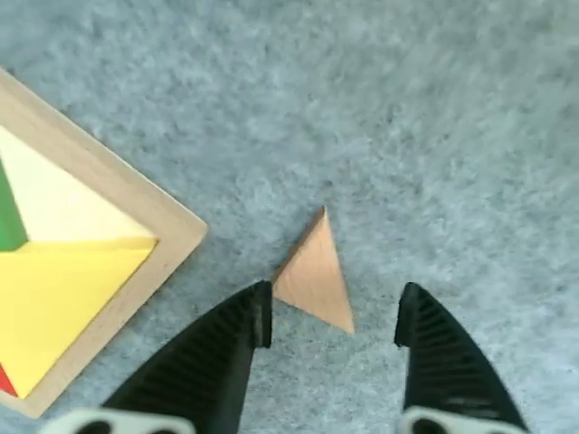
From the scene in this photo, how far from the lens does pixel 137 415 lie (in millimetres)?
73

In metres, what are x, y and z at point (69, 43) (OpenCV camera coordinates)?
(-0.062, -0.047, 0.110)

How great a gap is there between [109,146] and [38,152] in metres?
0.021

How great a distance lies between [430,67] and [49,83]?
4.15 inches

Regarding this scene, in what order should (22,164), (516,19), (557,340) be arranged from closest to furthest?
(516,19) → (22,164) → (557,340)

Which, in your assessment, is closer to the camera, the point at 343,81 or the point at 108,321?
the point at 343,81

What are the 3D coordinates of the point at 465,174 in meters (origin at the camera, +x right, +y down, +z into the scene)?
(0.049, -0.013, 0.122)

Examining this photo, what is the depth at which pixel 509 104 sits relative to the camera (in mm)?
112

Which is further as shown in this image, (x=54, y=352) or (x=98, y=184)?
(x=54, y=352)

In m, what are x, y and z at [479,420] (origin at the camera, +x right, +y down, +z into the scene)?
(0.031, 0.036, 0.072)

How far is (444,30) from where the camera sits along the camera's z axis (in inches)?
4.13

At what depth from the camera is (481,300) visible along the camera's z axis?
0.143 m

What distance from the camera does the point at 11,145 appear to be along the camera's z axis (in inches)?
4.77

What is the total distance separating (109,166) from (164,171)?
0.61 inches

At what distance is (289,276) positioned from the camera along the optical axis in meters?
0.135

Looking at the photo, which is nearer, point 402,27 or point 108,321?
point 402,27

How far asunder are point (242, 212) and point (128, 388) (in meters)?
0.064

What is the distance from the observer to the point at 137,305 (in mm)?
138

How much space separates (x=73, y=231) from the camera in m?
0.133

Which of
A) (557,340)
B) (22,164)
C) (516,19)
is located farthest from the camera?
(557,340)

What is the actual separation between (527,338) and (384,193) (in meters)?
0.081

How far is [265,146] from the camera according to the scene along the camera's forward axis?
0.121m

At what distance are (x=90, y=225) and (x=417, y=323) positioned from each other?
104mm
